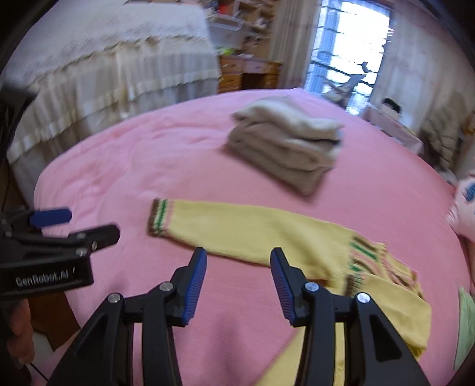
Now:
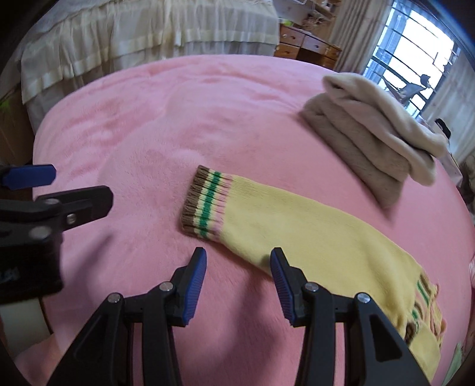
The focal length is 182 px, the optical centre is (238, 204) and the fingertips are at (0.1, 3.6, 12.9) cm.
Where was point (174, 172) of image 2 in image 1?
[142, 204]
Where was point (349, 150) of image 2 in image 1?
[265, 161]
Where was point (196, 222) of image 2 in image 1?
[154, 228]
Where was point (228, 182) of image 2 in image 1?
[172, 203]
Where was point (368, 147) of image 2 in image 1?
[277, 154]
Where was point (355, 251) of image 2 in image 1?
[269, 230]
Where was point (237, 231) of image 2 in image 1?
[178, 229]
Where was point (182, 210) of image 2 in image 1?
[148, 223]
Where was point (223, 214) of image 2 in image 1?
[170, 221]
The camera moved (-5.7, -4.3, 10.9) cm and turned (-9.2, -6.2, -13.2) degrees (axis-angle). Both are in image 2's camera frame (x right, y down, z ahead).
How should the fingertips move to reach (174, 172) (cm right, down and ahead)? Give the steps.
In image 1: (142, 204)
Lens distortion: too large to triangulate
Estimated depth ≈ 16.3 cm
Right of the camera ≈ -6.0 cm
Down from the camera ≈ -3.0 cm
Offset = (right, down, depth) − fingertips = (-6.0, -3.0, 16.3) − (0.1, 3.6, 12.9) = (-6.1, -6.6, 3.4) cm
Is that point where the fingertips would close? no
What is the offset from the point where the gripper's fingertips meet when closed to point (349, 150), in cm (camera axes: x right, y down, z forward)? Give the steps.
In image 1: (265, 161)
Lens distortion: too large to triangulate
Estimated depth ≈ 24.3 cm
Right of the camera ≈ 18.0 cm
Down from the camera ≈ -8.6 cm
Offset = (right, down, depth) − fingertips = (18.0, -8.6, 24.3) − (0.1, 3.6, 12.9) = (17.9, -12.2, 11.4) cm
Is that point where the fingertips would close? no
